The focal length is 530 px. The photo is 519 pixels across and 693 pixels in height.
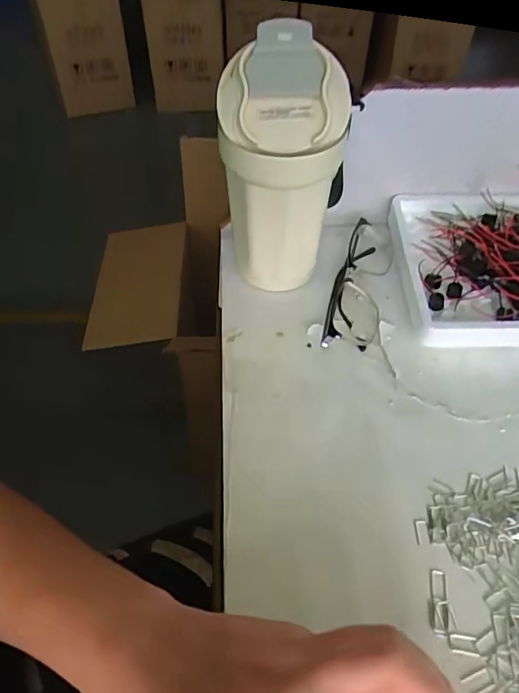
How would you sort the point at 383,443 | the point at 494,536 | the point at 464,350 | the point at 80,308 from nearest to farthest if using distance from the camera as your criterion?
1. the point at 494,536
2. the point at 383,443
3. the point at 464,350
4. the point at 80,308

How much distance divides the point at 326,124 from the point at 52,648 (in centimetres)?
34.6

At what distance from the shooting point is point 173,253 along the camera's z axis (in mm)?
998

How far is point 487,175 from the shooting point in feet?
1.55

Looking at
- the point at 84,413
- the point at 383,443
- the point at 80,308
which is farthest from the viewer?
the point at 84,413

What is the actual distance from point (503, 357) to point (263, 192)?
21.9cm

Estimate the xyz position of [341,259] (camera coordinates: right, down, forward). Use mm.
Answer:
(73, -78, 470)

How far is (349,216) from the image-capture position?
48.2 cm

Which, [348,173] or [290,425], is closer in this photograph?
[290,425]

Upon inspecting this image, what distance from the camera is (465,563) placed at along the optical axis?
31.1cm

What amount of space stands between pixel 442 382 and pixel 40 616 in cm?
29.4

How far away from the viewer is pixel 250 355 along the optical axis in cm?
41.0

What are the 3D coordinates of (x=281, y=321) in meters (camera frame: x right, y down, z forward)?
(0.018, -0.020, 0.426)

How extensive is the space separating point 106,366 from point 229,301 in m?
1.08

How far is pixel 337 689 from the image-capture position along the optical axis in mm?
198

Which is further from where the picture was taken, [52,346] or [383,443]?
[52,346]

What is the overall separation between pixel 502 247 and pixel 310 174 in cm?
18.3

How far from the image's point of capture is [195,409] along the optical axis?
1528 mm

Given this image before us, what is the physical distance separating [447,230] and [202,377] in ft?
3.43

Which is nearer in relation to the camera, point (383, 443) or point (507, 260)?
point (383, 443)

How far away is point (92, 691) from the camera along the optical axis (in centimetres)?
24.8

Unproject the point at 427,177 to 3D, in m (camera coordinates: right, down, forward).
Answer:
(0.150, -0.151, 0.471)

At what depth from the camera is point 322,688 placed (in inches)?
7.82
